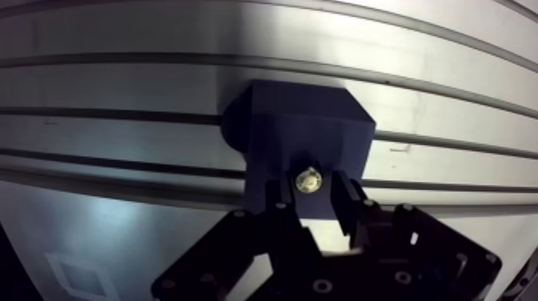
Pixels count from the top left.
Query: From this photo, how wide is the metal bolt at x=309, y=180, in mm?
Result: around 16 millimeters
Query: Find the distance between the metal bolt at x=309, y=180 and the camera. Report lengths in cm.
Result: around 18 centimeters
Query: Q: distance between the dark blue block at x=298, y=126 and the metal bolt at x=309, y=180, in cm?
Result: around 3 centimeters
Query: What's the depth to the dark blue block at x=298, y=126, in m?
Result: around 0.17 meters
